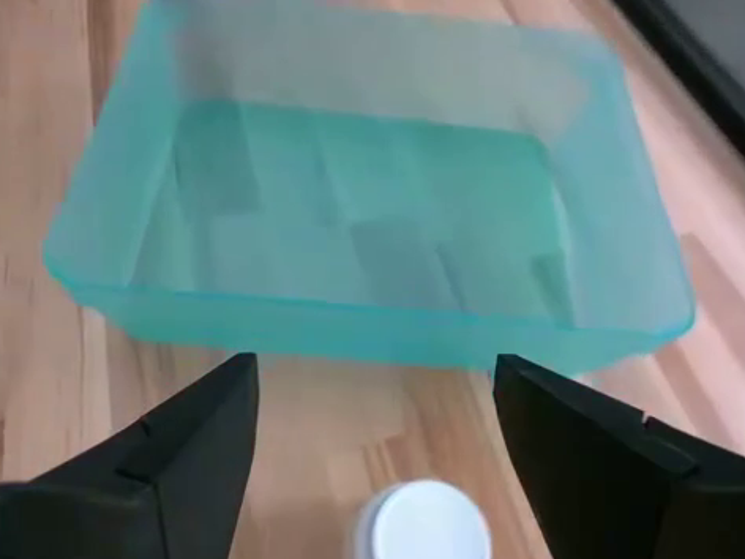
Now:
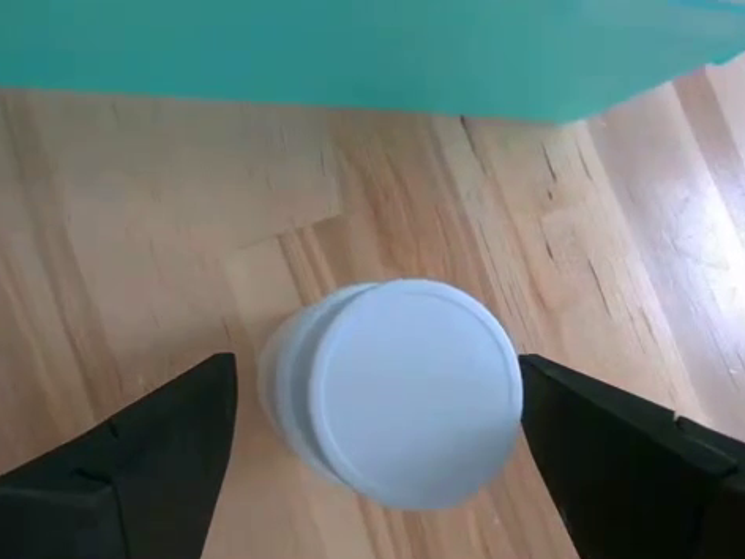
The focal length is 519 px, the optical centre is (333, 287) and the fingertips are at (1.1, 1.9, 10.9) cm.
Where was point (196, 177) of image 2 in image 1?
[315, 406]
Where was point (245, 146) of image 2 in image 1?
[346, 387]
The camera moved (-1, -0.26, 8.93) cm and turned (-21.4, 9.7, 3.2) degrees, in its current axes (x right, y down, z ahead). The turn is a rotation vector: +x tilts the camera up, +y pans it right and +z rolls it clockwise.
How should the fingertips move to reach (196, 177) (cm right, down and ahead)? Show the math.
In image 1: (315, 406)
Lens distortion: small
Corrected for the turn = (315, 406) rotated by (21.4, -9.7, -3.2) degrees = (227, 213)
Parallax in y = 213 - 177 = 36 px
Pixels from centre = 213 - 287 = -74 px
Depth = (focal length * move down - pixels from centre * move ahead) / parallax = (519 * (-0.26) - (-74) * 8.93) / 36 = (-134.94 - (-660.82)) / 36 = 525.88 / 36 = 14.6 cm
Right of the camera = (x - centre x) * depth / focal length = (196 - 333) * 14.6 / 519 = -3.9 cm
Down from the camera = (y - centre y) * depth / focal length = (177 - 287) * 14.6 / 519 = -3.1 cm
From the fingertips = (right, down, depth) - fingertips = (-3.9, -3.1, 14.6) - (1.1, 1.9, 10.9) = (-5.0, -5.0, 3.7) cm
Would the fingertips close on that exact spot? no
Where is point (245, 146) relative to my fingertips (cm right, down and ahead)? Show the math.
In image 1: (346, 387)
Lens distortion: small
Corrected for the turn = (346, 387) rotated by (21.4, -9.7, -3.2) degrees = (257, 192)
Parallax in y = 192 - 146 = 46 px
Pixels from centre = 192 - 287 = -95 px
Depth = (focal length * move down - pixels from centre * move ahead) / parallax = (519 * (-0.26) - (-95) * 8.93) / 46 = (-134.94 - (-848.35)) / 46 = 713.41 / 46 = 15.5 cm
Right of the camera = (x - centre x) * depth / focal length = (245 - 333) * 15.5 / 519 = -2.6 cm
Down from the camera = (y - centre y) * depth / focal length = (146 - 287) * 15.5 / 519 = -4.2 cm
From the fingertips = (right, down, depth) - fingertips = (-2.6, -4.2, 15.5) - (1.1, 1.9, 10.9) = (-3.7, -6.1, 4.6) cm
Would the fingertips close on that exact spot? no
